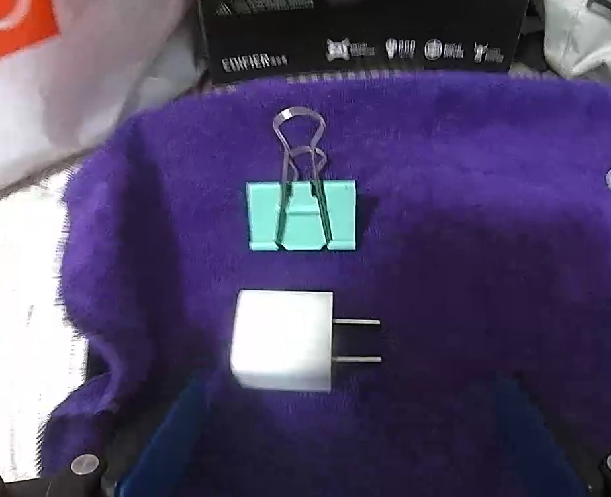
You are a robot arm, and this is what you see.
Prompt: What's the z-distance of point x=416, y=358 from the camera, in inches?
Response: 5.2

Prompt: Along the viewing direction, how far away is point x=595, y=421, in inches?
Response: 4.3

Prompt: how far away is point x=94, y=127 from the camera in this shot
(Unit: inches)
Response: 7.7

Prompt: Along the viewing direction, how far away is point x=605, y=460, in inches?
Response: 2.3

